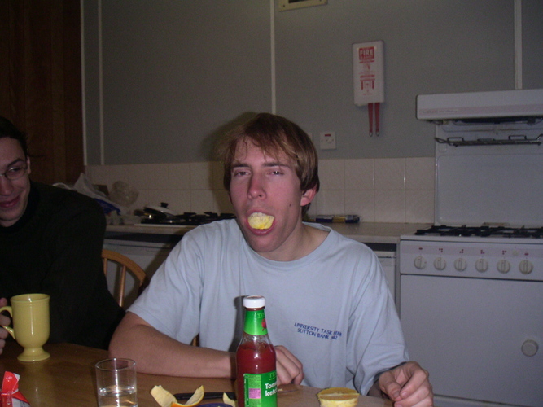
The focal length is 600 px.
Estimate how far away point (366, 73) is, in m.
2.83
